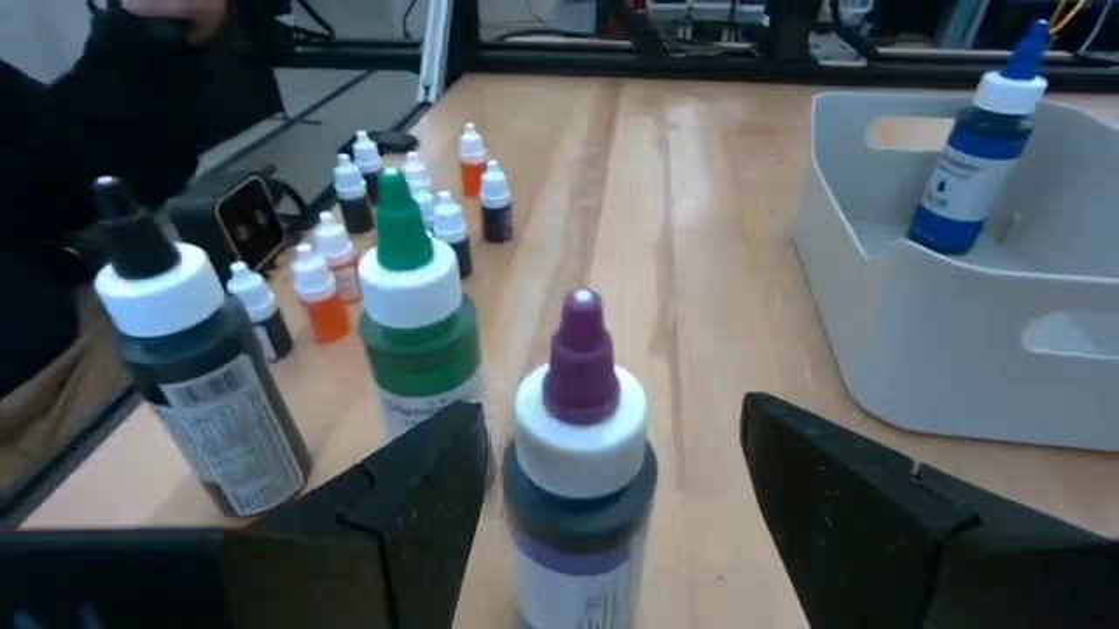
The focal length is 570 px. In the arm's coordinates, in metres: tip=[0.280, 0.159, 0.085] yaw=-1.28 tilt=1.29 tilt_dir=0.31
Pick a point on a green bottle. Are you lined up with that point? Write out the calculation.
Green bottle: pixel (417, 324)
Going straight down, the gripper lands at: (616, 413)
Offset right in the image ≈ -0.050 m
Offset up in the image ≈ 0.046 m
Image right, in the arm's axes = (cos(yaw), sin(yaw)) = (cos(-1.28), sin(-1.28)) = (0.287, -0.958)
Image up, in the arm's axes = (-sin(yaw), cos(yaw)) = (0.958, 0.287)
Move = offset right × image right + offset up × image up = -0.050 × (0.287, -0.958) + 0.046 × (0.958, 0.287) = (0.030, 0.061) m
Goal = tip + move = (0.280, 0.159) + (0.030, 0.061) = (0.310, 0.220) m
Distance to move = √(0.030² + 0.061²) = 0.068 m
Lined up (within 0.02 m)? 0.068 ≥ 0.02, so no
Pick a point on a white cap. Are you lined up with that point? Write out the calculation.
White cap: pixel (263, 304)
Going straight down, the gripper lands at: (616, 413)
Offset right in the image ≈ -0.146 m
Offset up in the image ≈ 0.127 m
Image right, in the arm's axes = (cos(yaw), sin(yaw)) = (cos(-1.28), sin(-1.28)) = (0.287, -0.958)
Image up, in the arm's axes = (-sin(yaw), cos(yaw)) = (0.958, 0.287)
Move = offset right × image right + offset up × image up = -0.146 × (0.287, -0.958) + 0.127 × (0.958, 0.287) = (0.080, 0.176) m
Goal = tip + move = (0.280, 0.159) + (0.080, 0.176) = (0.360, 0.335) m
Distance to move = √(0.080² + 0.176²) = 0.193 m
Lined up (within 0.02 m)? 0.193 ≥ 0.02, so no
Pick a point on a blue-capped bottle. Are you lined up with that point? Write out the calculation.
Blue-capped bottle: pixel (988, 137)
Going straight down, the gripper lands at: (616, 413)
Offset right in the image ≈ 0.210 m
Offset up in the image ≈ 0.216 m
Image right, in the arm's axes = (cos(yaw), sin(yaw)) = (cos(-1.28), sin(-1.28)) = (0.287, -0.958)
Image up, in the arm's axes = (-sin(yaw), cos(yaw)) = (0.958, 0.287)
Move = offset right × image right + offset up × image up = 0.210 × (0.287, -0.958) + 0.216 × (0.958, 0.287) = (0.267, -0.139) m
Goal = tip + move = (0.280, 0.159) + (0.267, -0.139) = (0.547, 0.020) m
Distance to move = √(0.267² + (-0.139)²) = 0.301 m
Lined up (within 0.02 m)? 0.301 ≥ 0.02, so no
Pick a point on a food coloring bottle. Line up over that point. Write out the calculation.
Food coloring bottle: pixel (193, 355)
Going straight down, the gripper lands at: (616, 413)
Offset right in the image ≈ -0.114 m
Offset up in the image ≈ 0.042 m
Image right, in the arm's axes = (cos(yaw), sin(yaw)) = (cos(-1.28), sin(-1.28)) = (0.287, -0.958)
Image up, in the arm's axes = (-sin(yaw), cos(yaw)) = (0.958, 0.287)
Move = offset right × image right + offset up × image up = -0.114 × (0.287, -0.958) + 0.042 × (0.958, 0.287) = (0.008, 0.121) m
Goal = tip + move = (0.280, 0.159) + (0.008, 0.121) = (0.288, 0.280) m
Distance to move = √(0.008² + 0.121²) = 0.121 m
Lined up before the move (within 0.02 m)? 0.121 ≥ 0.02, so no
